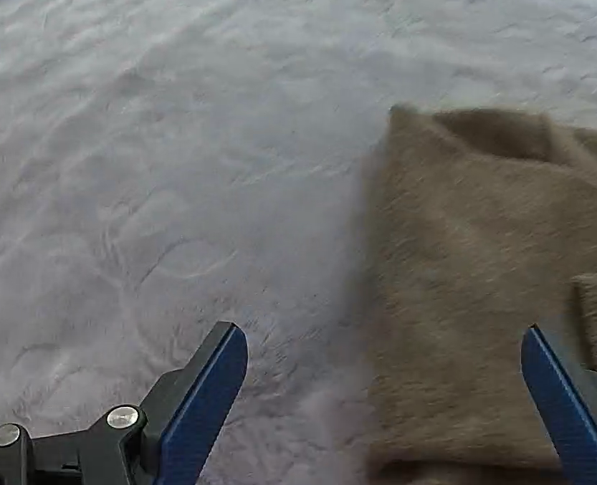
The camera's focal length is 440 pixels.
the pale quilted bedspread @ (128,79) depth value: 25.1 centimetres
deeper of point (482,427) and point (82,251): point (82,251)
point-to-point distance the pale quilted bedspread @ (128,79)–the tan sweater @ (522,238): 24.0 centimetres
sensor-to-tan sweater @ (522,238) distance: 16.3 centimetres
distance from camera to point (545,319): 14.0 centimetres
